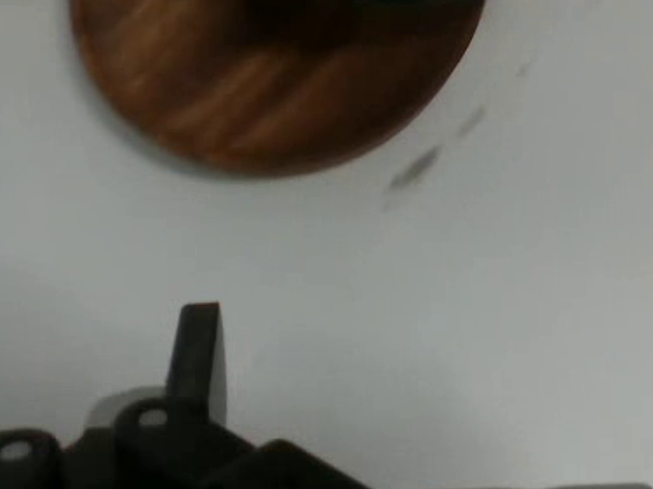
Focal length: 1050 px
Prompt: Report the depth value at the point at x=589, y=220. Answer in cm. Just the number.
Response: 34.5

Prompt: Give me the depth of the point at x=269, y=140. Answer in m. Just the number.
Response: 0.355

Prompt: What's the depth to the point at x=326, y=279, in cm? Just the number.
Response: 34.2

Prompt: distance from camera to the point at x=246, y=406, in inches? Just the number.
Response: 13.0

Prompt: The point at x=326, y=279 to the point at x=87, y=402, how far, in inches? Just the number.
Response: 3.4

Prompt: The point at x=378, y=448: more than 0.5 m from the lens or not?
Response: Nope.

